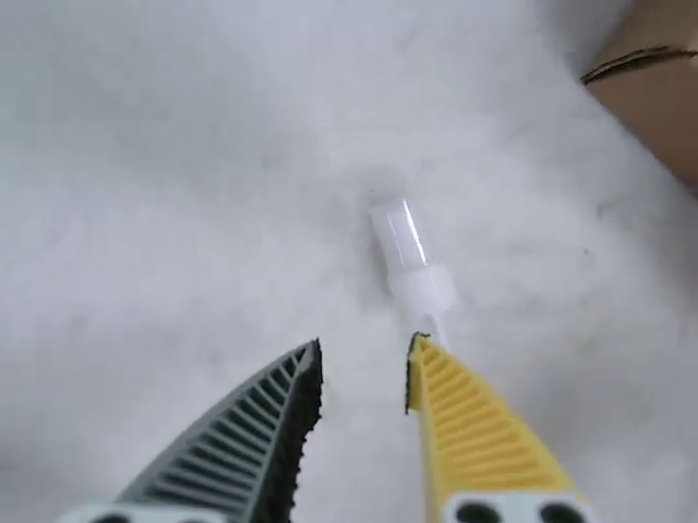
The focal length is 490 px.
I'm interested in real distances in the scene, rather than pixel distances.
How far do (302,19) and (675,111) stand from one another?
0.127 metres

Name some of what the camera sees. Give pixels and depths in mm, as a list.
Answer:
- box (654, 88): 157 mm

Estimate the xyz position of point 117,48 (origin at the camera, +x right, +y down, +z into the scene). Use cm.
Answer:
(-7.7, -7.1, 16.3)

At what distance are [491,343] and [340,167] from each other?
9.4cm

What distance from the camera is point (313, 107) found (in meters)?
0.175

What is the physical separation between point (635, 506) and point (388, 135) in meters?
0.207

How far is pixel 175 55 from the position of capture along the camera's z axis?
0.166 meters

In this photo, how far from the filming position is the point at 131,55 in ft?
0.539

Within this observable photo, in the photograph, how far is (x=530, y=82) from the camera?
0.185 m

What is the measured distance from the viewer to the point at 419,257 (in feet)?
0.625

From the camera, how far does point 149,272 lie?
7.01 inches

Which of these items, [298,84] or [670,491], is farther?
[670,491]

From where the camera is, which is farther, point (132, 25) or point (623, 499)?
point (623, 499)

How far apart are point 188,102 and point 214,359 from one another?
0.306 feet

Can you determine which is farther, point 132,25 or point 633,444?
point 633,444

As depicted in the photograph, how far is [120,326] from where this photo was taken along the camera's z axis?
0.180m

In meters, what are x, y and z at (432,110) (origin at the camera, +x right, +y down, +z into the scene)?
(0.030, -0.056, 0.181)

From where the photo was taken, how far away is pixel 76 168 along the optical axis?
16.8 centimetres
